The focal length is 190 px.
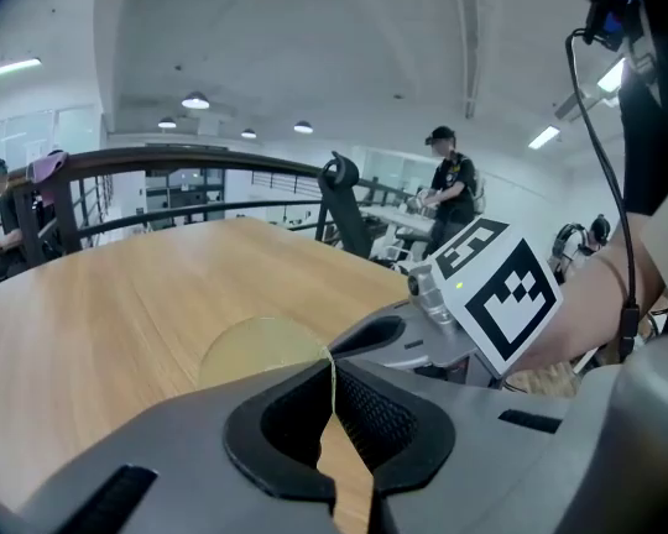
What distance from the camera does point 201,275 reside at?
1.030ft

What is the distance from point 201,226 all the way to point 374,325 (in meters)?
0.64

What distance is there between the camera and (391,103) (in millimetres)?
3620

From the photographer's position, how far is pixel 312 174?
3.567 ft

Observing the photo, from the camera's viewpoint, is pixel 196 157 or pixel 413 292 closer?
pixel 413 292

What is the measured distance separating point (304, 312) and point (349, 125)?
596.5cm

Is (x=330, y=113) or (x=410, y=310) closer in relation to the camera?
(x=410, y=310)

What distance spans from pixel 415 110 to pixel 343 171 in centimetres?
493.6

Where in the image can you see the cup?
[260, 345]

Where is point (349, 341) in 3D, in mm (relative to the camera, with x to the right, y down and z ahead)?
(15, 72, 171)

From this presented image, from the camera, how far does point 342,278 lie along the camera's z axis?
1.366ft

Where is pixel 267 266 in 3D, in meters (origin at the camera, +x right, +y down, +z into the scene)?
(-0.147, -0.002, 0.399)

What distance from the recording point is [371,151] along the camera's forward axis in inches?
209.06

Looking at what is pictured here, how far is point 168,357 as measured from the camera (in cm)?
16.0

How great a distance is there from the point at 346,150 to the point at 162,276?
6276 millimetres

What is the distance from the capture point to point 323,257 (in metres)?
0.50

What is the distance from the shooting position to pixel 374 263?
1.753 ft

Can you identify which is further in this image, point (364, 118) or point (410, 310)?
point (364, 118)

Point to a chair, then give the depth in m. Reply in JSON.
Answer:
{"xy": [342, 202], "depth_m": 0.835}
